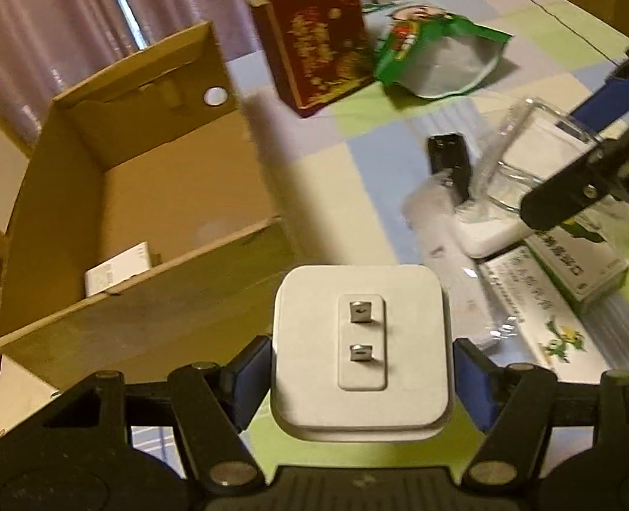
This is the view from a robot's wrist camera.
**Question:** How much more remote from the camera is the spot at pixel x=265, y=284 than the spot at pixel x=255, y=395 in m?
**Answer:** approximately 0.138 m

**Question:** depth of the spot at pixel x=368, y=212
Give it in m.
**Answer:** approximately 0.378 m

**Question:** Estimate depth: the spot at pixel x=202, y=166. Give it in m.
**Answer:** approximately 0.473 m

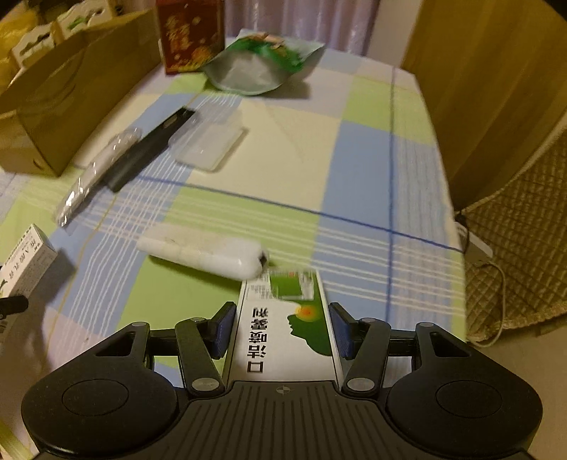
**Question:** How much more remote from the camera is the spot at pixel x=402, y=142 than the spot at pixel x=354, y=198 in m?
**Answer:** approximately 0.053 m

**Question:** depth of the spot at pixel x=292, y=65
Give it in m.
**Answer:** approximately 0.314 m

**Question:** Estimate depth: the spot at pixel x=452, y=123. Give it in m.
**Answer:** approximately 0.536 m

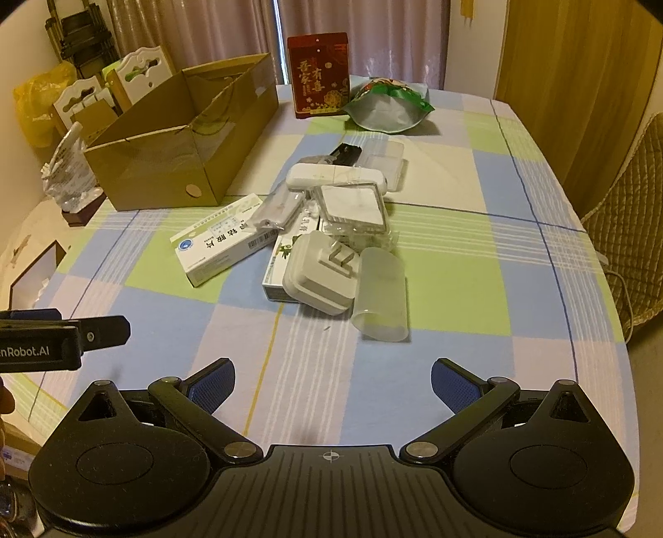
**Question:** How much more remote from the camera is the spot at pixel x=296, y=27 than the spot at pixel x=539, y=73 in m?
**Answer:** approximately 0.619 m

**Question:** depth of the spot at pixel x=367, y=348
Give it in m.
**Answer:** approximately 0.259 m

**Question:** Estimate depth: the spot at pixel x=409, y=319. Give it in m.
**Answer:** approximately 0.273 m

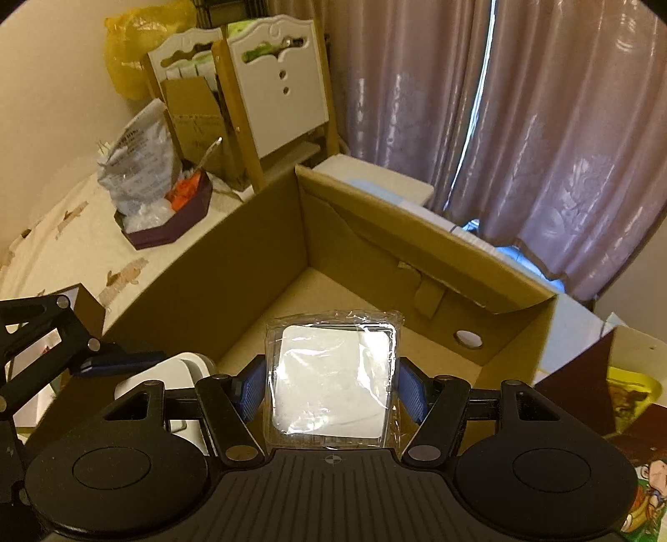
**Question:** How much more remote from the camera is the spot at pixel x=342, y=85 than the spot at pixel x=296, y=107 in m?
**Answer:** approximately 0.363 m

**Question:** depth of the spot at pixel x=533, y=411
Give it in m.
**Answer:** approximately 0.070 m

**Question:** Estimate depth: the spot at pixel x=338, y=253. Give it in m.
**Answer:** approximately 0.270 m

